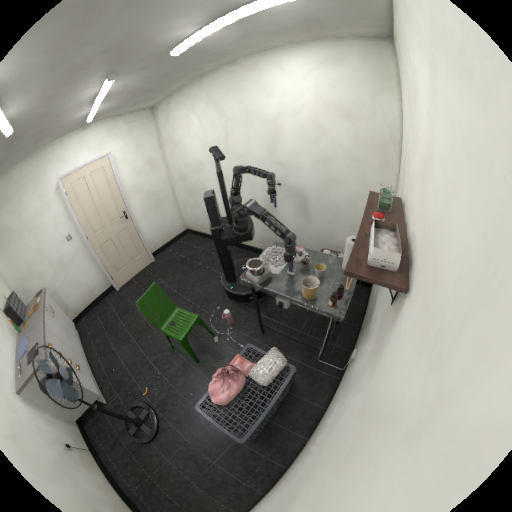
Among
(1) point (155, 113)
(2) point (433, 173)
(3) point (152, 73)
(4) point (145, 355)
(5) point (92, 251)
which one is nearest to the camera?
(2) point (433, 173)

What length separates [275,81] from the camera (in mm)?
1284

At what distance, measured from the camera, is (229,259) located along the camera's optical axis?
6.251 ft

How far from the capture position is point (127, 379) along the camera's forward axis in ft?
4.772

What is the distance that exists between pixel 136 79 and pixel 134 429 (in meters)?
3.297

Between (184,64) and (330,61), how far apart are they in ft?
4.374

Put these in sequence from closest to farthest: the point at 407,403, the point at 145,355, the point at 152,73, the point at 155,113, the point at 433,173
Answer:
the point at 407,403
the point at 433,173
the point at 152,73
the point at 145,355
the point at 155,113

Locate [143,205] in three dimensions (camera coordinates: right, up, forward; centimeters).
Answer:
(-190.7, 85.6, 281.9)

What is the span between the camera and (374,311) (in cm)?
113.1

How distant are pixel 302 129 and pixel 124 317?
3115 mm

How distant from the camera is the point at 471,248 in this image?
6.41 inches

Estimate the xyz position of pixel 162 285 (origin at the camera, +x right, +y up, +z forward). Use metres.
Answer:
(-1.385, -0.437, 2.614)

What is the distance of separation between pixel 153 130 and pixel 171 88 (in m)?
0.985

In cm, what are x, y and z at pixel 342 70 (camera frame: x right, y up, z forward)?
(70.0, 150.0, 93.0)

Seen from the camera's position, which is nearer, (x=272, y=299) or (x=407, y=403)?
(x=407, y=403)

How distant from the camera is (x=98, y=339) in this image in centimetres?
186.4

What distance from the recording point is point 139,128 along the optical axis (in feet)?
7.387

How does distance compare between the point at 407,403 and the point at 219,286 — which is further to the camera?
the point at 219,286

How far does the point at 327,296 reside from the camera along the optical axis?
1.117m

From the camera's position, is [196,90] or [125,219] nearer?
[196,90]

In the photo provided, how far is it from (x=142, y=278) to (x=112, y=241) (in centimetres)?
79.3

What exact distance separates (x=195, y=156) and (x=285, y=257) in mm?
2176

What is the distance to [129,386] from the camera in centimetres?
139.1
